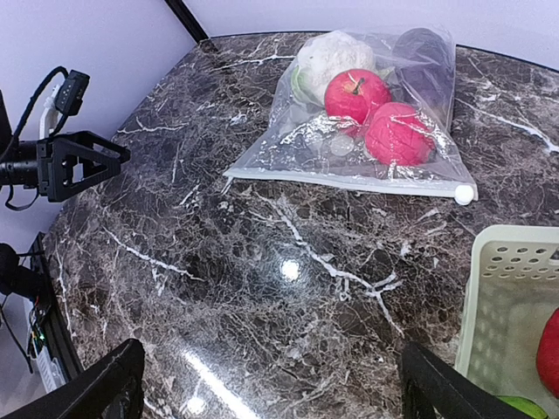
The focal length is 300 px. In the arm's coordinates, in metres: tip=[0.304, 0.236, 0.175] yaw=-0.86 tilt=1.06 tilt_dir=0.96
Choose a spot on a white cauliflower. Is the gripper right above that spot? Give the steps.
White cauliflower: at (333, 52)
Going straight down, the gripper lands at: (353, 368)
Offset right in the image ≈ 0.041 m, ignoring height (the point only appears left of the landing spot because of the viewpoint)
Offset up in the image ≈ 0.327 m
Image right, in the arm's axes = (cos(yaw), sin(yaw)) = (cos(-0.86), sin(-0.86)) = (0.652, -0.758)
Image up, in the arm's axes = (-sin(yaw), cos(yaw)) = (0.758, 0.652)
Move = offset right · image right + offset up · image up = 0.041 · (0.652, -0.758) + 0.327 · (0.758, 0.652) = (0.275, 0.182) m
Target = tip + move = (0.304, 0.236) + (0.275, 0.182) = (0.579, 0.418) m
Distance to move = √(0.275² + 0.182²) = 0.330 m
Lined up (within 0.02 m)? 0.330 ≥ 0.02, so no
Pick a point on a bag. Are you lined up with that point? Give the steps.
Bag: at (362, 113)
Going straight down, the gripper lands at: (353, 368)
Offset right in the image ≈ 0.050 m
Offset up in the image ≈ 0.226 m
Image right, in the arm's axes = (cos(yaw), sin(yaw)) = (cos(-0.86), sin(-0.86)) = (0.652, -0.758)
Image up, in the arm's axes = (-sin(yaw), cos(yaw)) = (0.758, 0.652)
Move = offset right · image right + offset up · image up = 0.050 · (0.652, -0.758) + 0.226 · (0.758, 0.652) = (0.204, 0.109) m
Target = tip + move = (0.304, 0.236) + (0.204, 0.109) = (0.508, 0.345) m
Distance to move = √(0.204² + 0.109²) = 0.231 m
Lined up (within 0.02 m)? 0.231 ≥ 0.02, so no
